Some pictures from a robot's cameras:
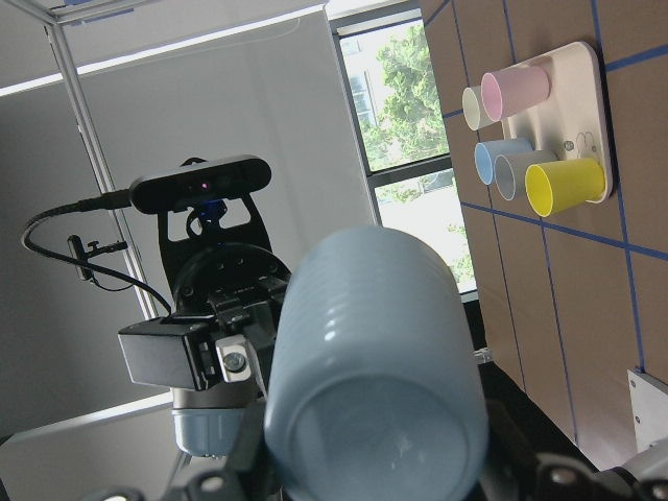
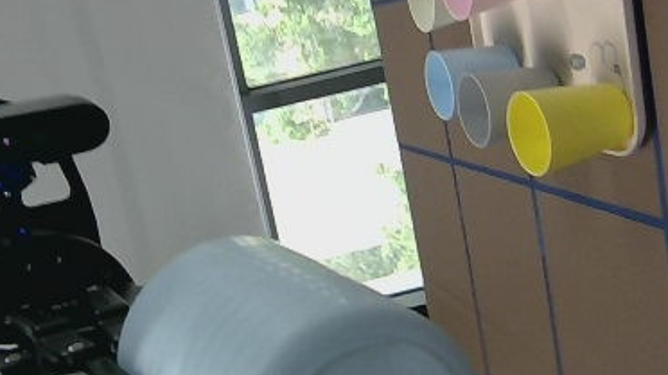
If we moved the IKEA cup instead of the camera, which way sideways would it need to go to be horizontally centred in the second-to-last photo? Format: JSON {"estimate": "left"}
